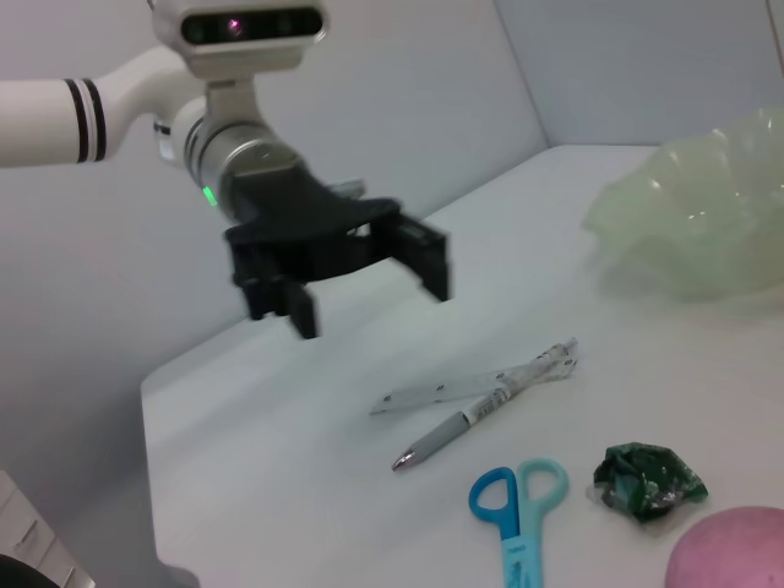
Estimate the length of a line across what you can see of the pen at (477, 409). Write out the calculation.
True size: about 14.9 cm
Opposite edges: (394, 470), (575, 339)
Size in pixels = sqrt((575 - 394)^2 + (470 - 339)^2) = 223 px
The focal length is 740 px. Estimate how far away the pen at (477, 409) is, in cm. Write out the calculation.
Depth = focal length * true size / size in pixels = 740 * 14.9 / 223 = 49.4 cm
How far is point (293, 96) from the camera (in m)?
0.844
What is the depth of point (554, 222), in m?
0.717
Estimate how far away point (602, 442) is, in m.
0.395
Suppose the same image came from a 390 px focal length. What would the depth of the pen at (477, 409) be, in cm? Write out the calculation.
Depth = focal length * true size / size in pixels = 390 * 14.9 / 223 = 26.1 cm
